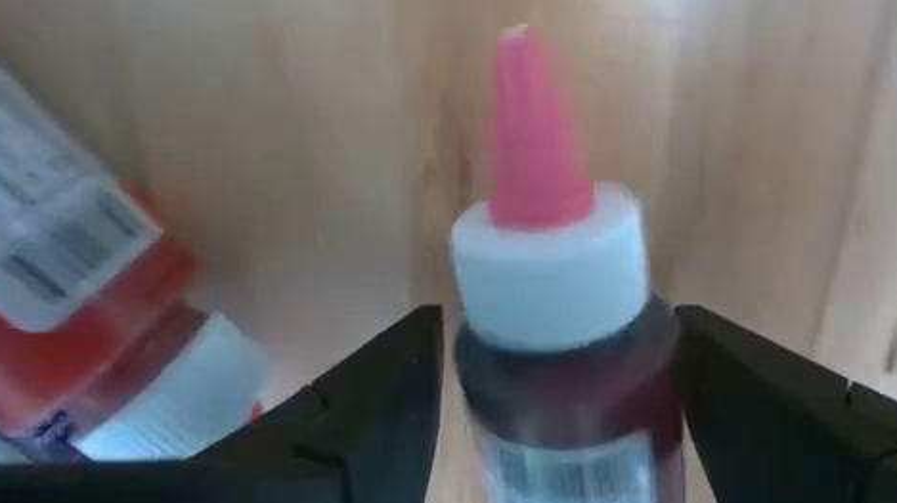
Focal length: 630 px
Centering the claw on the pink nozzle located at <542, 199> means moving it 0 in left and 1 in up.
The bottle located at <567, 335> is located 1 in from the end effector's fingertips.
